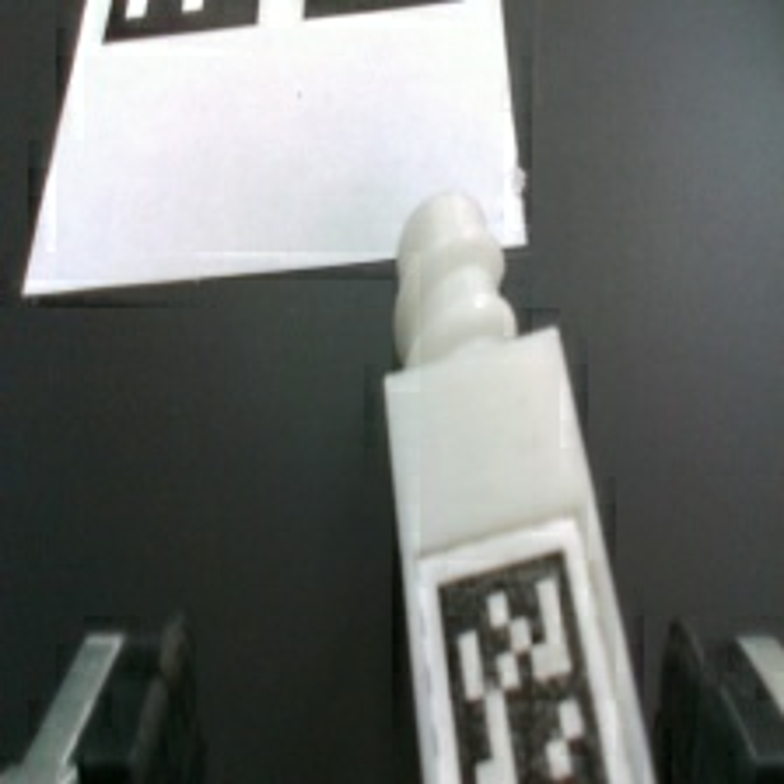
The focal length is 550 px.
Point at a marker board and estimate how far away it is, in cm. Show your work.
Pixel: (281, 148)
Endpoints: (53, 149), (510, 104)
Span in pixels = sqrt((510 - 53)^2 + (149 - 104)^2) = 459 px
Actual span ≈ 13.1 cm
Depth = focal length * actual span / span in pixels = 550 * 13.1 / 459 = 15.7 cm
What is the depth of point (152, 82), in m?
0.166
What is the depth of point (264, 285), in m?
0.142
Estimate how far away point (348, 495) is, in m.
0.124
